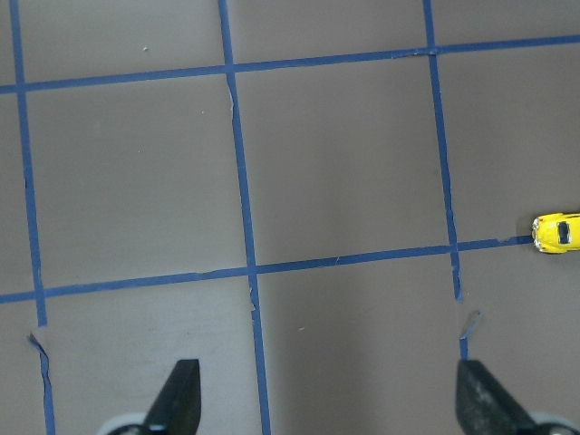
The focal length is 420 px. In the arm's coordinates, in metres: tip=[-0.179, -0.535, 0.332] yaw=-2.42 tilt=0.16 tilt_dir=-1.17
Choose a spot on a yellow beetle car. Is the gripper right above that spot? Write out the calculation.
Yellow beetle car: at (556, 230)
Spot straight below the gripper: (289, 280)
Gap right in the picture ≈ 0.306 m
Gap up in the picture ≈ 0.054 m
Picture right, in the arm's axes = (cos(yaw), sin(yaw)) = (cos(-2.42), sin(-2.42)) = (-0.751, -0.661)
Picture up, in the arm's axes = (-sin(yaw), cos(yaw)) = (0.661, -0.751)
Move = gap right × picture right + gap up × picture up = 0.306 × (-0.751, -0.661) + 0.054 × (0.661, -0.751) = (-0.194, -0.243) m
Goal = tip + move = (-0.179, -0.535) + (-0.194, -0.243) = (-0.373, -0.778) m
Distance to move = √((-0.194)² + (-0.243)²) = 0.311 m
Lined up (within 0.02 m)? 0.311 ≥ 0.02, so no
